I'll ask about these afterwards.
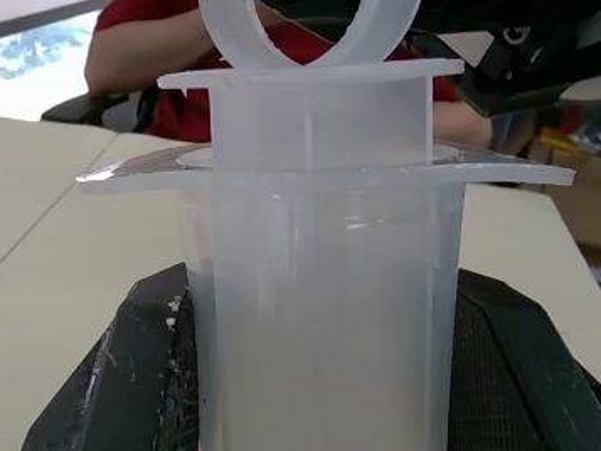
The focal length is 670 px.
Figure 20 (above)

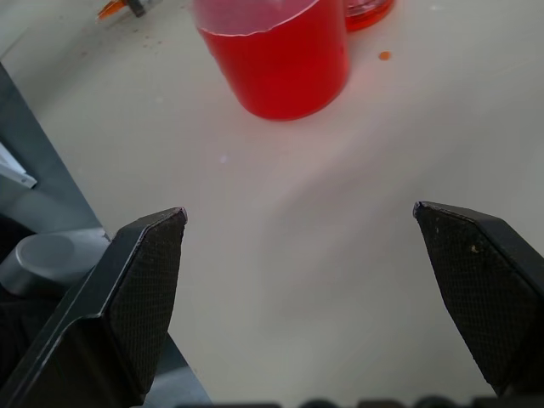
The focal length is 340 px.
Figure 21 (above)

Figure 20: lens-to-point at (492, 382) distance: 8 cm
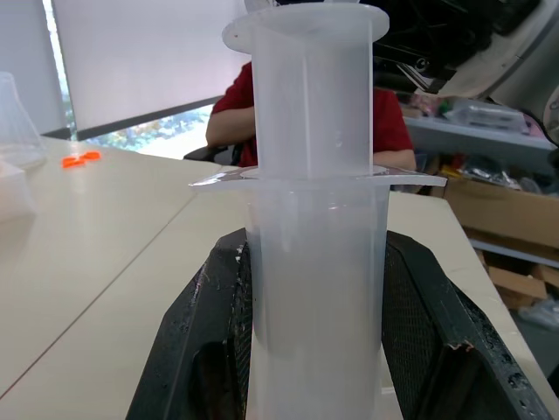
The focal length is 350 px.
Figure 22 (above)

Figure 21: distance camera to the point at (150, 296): 7 cm
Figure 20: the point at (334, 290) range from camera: 8 cm
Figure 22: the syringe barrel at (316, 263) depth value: 8 cm
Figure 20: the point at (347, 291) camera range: 8 cm
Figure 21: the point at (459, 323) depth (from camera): 8 cm
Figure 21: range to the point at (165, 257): 8 cm
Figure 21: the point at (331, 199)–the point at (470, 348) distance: 11 cm
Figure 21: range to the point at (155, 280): 7 cm
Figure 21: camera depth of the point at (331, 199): 17 cm
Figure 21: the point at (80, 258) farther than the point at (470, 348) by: 34 cm
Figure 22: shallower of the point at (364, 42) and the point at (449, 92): The point at (364, 42)
